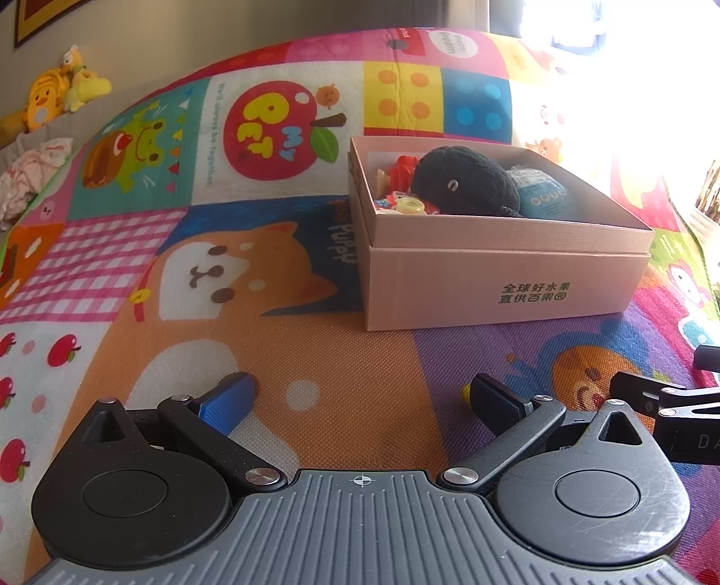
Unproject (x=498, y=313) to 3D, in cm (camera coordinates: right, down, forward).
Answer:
(7.9, 0.9, 18.3)

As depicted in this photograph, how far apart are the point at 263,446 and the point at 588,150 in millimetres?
550

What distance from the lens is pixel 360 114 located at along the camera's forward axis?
14.09 inches

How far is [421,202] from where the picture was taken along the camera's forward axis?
0.730 feet

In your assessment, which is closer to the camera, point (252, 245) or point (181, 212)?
point (252, 245)

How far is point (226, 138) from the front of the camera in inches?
13.51

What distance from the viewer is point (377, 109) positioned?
1.175 ft

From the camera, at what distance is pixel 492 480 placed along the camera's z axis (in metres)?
0.06

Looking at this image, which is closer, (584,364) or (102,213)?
(584,364)

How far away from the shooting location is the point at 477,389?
131mm

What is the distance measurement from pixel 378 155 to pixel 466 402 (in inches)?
9.69

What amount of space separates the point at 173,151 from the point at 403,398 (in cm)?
38.1

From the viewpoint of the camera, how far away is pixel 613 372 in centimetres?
15.7

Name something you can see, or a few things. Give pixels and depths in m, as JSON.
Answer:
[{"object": "nearby pink box", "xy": [504, 279], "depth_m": 0.168}, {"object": "play mat", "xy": [315, 360], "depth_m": 0.170}]

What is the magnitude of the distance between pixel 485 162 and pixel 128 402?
10.93 inches

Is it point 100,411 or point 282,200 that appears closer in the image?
point 100,411

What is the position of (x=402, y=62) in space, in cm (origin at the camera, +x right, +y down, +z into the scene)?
(5.1, -30.2, 35.2)

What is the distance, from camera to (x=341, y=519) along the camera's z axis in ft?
0.16
